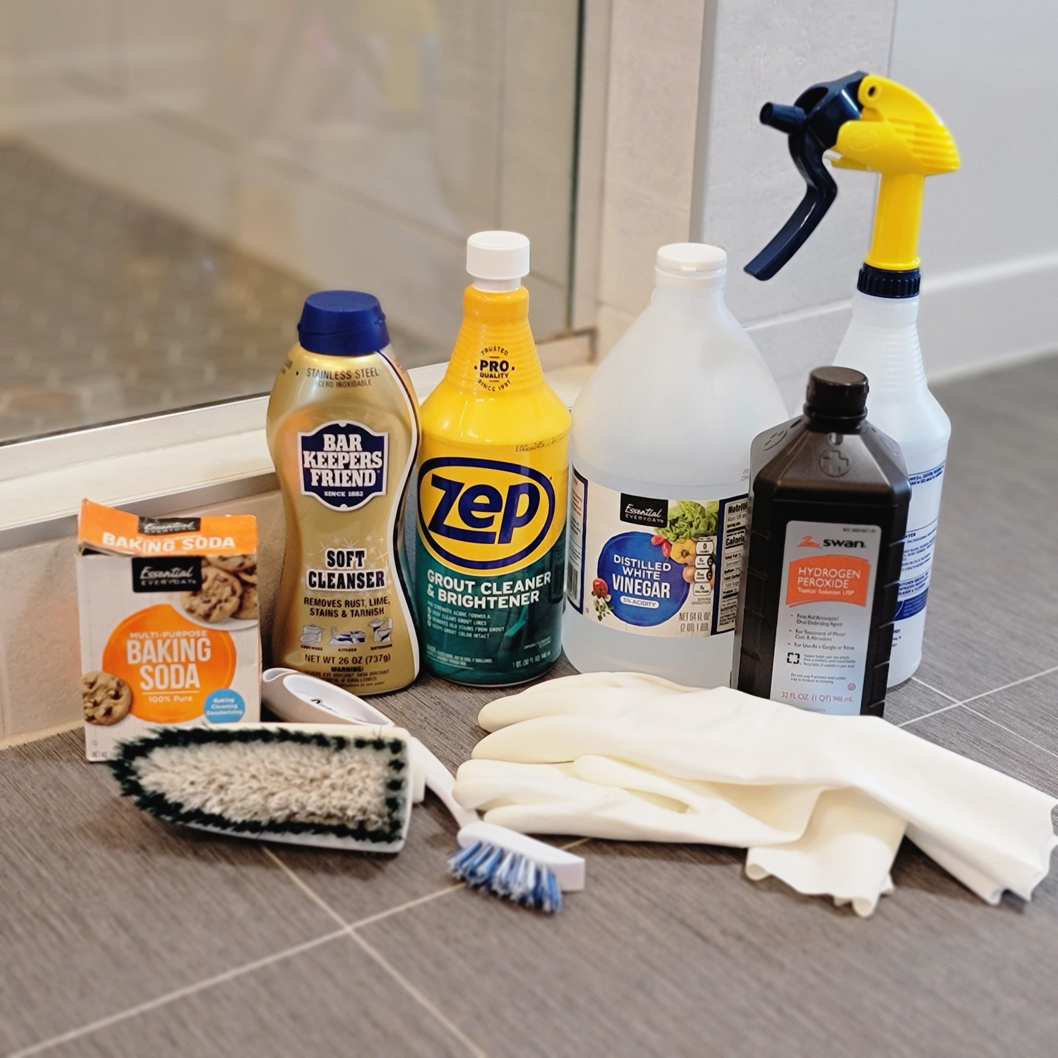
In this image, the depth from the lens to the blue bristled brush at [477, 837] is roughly 41 inches.
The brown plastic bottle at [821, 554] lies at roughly 43 inches from the camera.
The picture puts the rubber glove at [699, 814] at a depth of 42 inches.
